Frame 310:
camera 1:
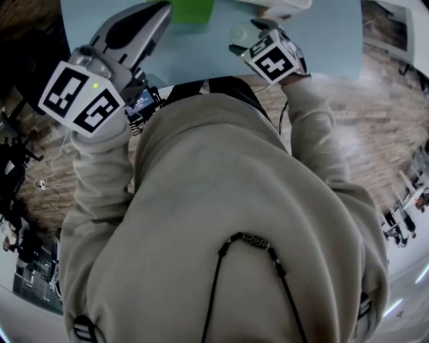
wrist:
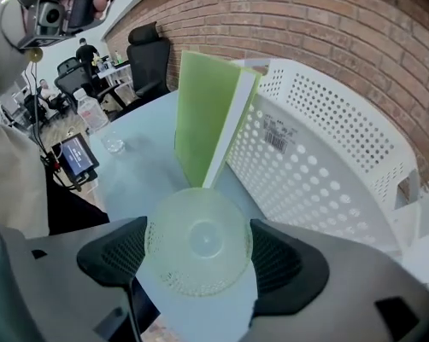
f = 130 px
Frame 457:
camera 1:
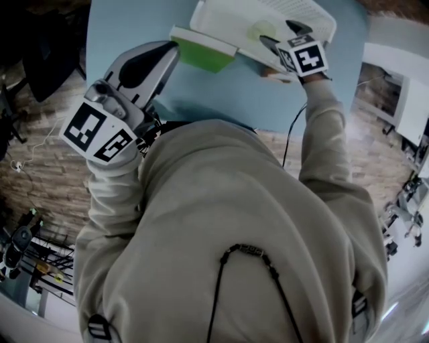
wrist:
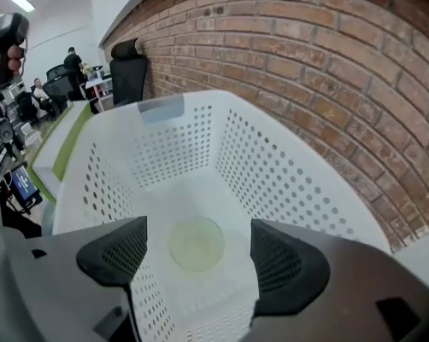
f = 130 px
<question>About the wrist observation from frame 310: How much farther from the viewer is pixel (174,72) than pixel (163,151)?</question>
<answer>54.1 cm</answer>
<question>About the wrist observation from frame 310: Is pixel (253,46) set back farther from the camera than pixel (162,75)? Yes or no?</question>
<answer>No</answer>
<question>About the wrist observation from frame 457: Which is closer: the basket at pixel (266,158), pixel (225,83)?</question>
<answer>The basket at pixel (266,158)</answer>
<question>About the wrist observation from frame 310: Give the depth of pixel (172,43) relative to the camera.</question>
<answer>67.0 cm</answer>
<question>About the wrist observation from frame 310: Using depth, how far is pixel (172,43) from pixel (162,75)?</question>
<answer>28.4 cm</answer>
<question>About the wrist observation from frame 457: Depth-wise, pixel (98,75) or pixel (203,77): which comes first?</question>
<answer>Pixel (203,77)</answer>
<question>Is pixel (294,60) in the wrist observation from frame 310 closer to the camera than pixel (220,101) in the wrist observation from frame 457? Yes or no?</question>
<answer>No</answer>
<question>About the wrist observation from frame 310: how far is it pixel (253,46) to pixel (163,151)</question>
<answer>62.7 cm</answer>
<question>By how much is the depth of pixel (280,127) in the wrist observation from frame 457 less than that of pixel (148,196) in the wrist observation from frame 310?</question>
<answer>14.4 cm</answer>
